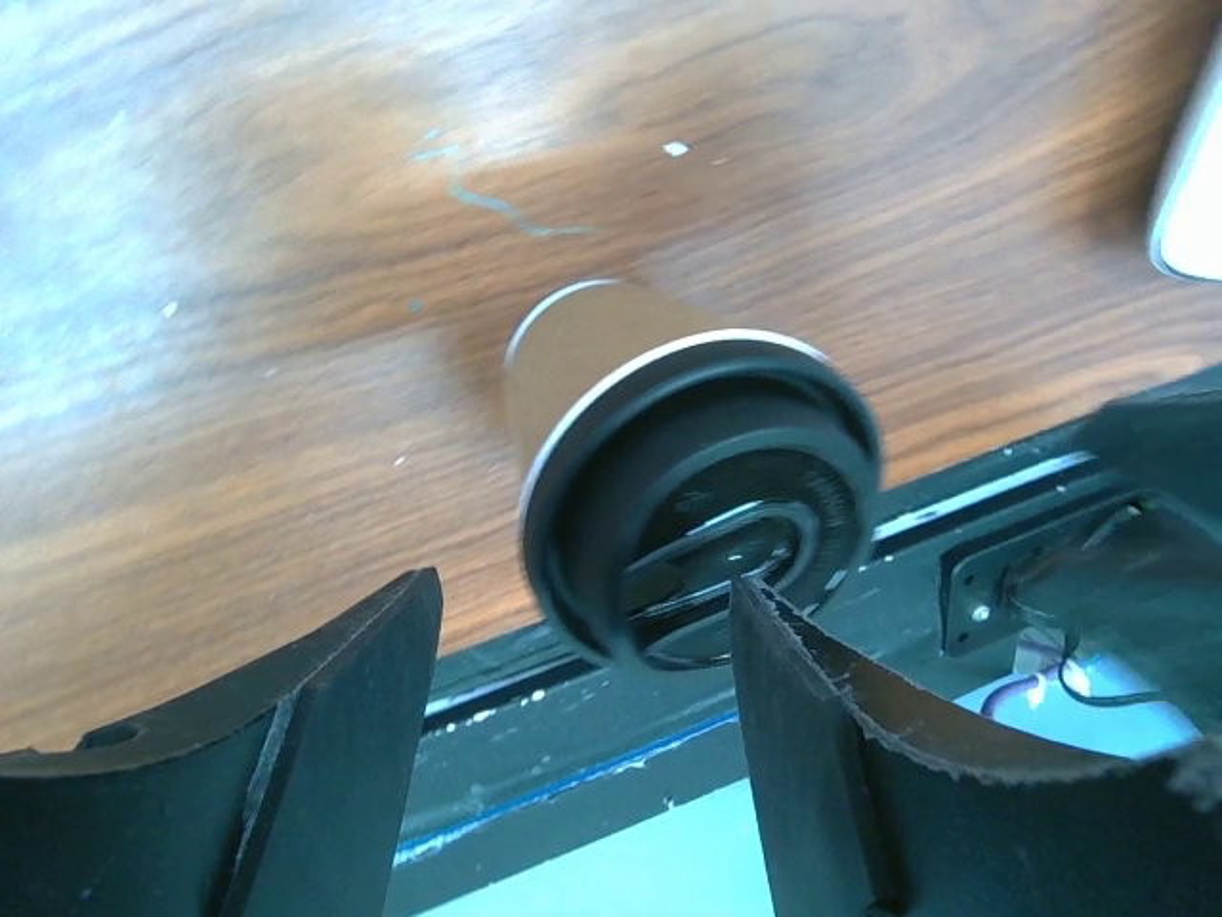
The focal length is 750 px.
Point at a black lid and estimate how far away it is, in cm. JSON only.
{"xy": [728, 463], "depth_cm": 14.7}
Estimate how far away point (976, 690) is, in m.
0.425
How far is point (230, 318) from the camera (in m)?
0.208
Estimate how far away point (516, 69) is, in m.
0.201
